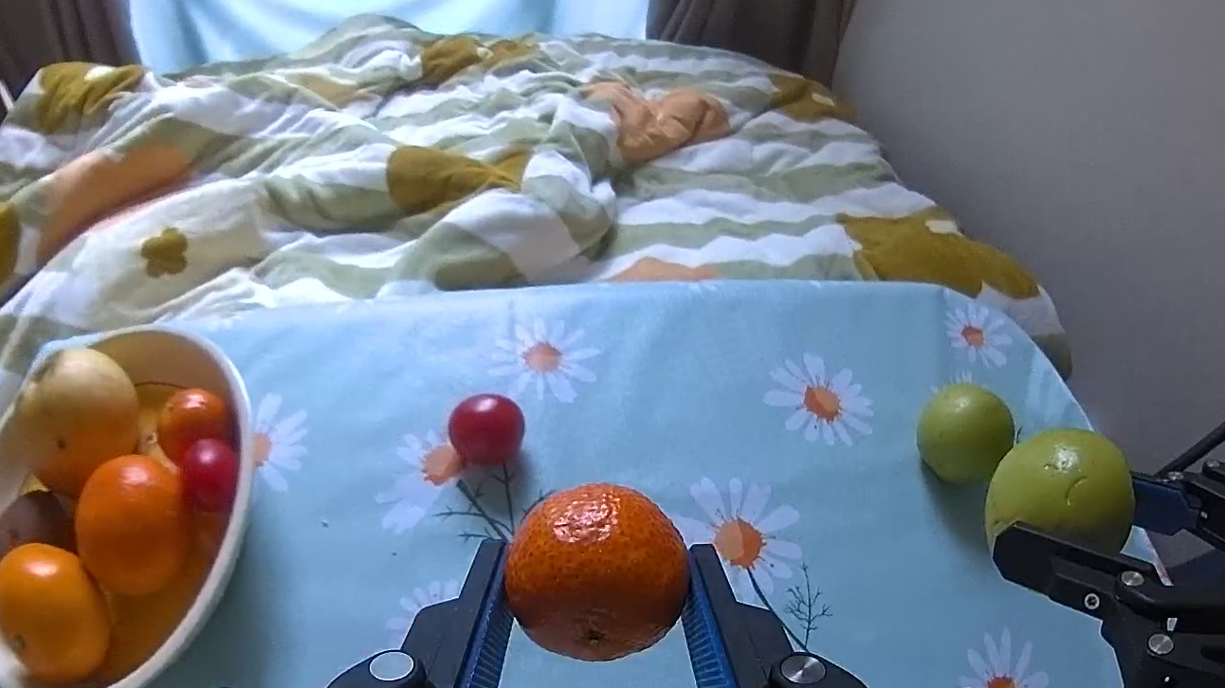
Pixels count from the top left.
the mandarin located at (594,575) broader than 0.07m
No.

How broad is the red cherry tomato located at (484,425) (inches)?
Roughly 1.2in.

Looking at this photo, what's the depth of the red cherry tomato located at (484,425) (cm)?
Approximately 24.0cm.

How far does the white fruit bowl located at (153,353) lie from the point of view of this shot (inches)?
Around 9.4in.

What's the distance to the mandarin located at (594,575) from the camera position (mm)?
Estimated at 102mm.

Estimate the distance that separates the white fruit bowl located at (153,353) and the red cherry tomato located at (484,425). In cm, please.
Close to 18.9cm.

